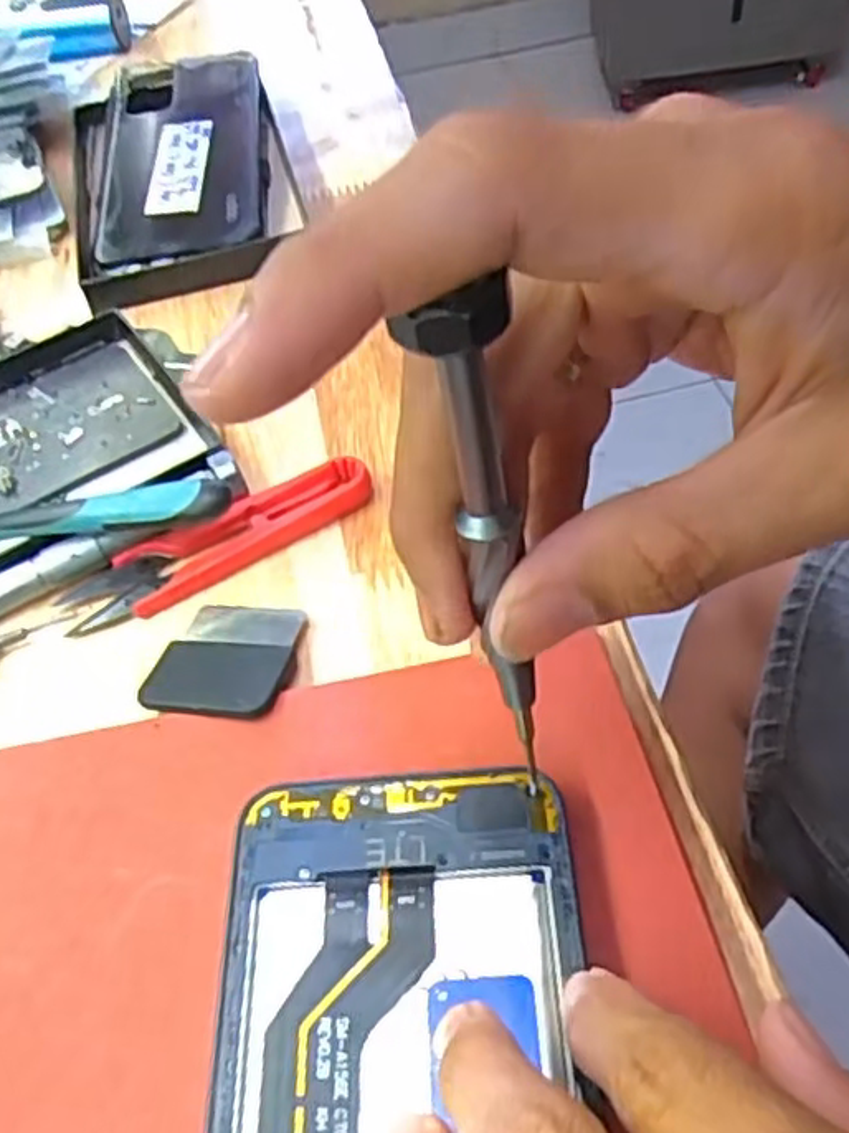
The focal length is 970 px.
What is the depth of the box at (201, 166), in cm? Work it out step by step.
Endpoints: (74, 219), (291, 171)
Actual size ≈ 10.1 cm
Size in pixels = sqrt((291 - 74)^2 + (219 - 171)^2) = 222 px
Depth = focal length * actual size / size in pixels = 970 * 10.1 / 222 = 44.1 cm
